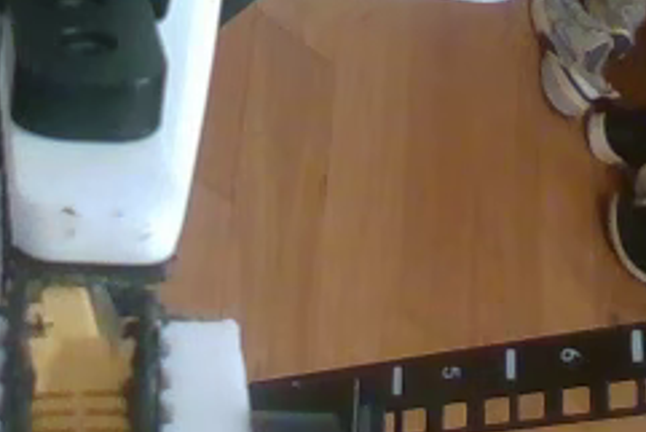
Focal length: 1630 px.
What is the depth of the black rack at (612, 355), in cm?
50.2
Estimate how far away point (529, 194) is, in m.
2.79
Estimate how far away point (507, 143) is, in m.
2.78
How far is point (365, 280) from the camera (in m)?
2.37
